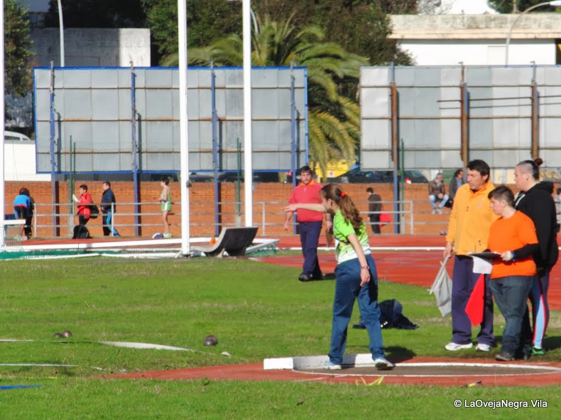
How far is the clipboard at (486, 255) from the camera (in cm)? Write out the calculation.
Edge pixels: (469, 253), (501, 258)
Real size parallel to the image plane ≈ 26.5 cm
Size in pixels = √((501 − 469)² + (258 − 253)²) = 32 px
Focal length ≈ 3770 px
Distance = focal length × real size ÷ size in pixels = 3770 × 26.5 ÷ 32 = 3122.0 cm
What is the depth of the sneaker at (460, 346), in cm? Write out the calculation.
Edge pixels: (444, 346), (473, 346)
Real size parallel to the image plane ≈ 25.2 cm
Size in pixels = 473 − 444 = 29 px
Distance = focal length × real size ÷ size in pixels = 3770 × 25.2 ÷ 29 = 3276.0 cm
